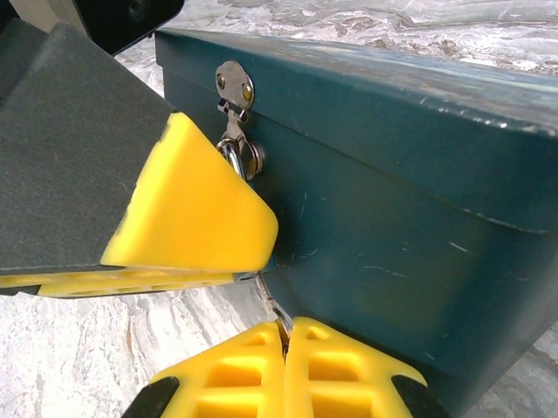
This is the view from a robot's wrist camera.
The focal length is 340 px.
Prompt: Report the depth value at the spot at pixel <374, 40>. In centimeters, please.
Response: 35.9

Prompt: distance camera the spot at pixel <298, 373>
In centimeters, please.
Response: 6.5

Prompt: Between the spot at pixel <238, 289> and the spot at pixel <241, 21>, how much farther out is the latter? In centimeters, please.
Response: 31.0

Prompt: please estimate depth for the spot at pixel <190, 329>
In centimeters, please.
Response: 19.4

Prompt: For this image, determine the depth of the spot at pixel <169, 243>. In centimeters, please.
Response: 7.2

Prompt: I need to know: is the spot at pixel <180, 146> over 3 centimetres from the camera? (yes/no)
Response: yes

Prompt: Estimate the true distance between the spot at pixel <374, 40> and the spot at pixel <190, 329>. In centimeters, please.
Response: 33.3

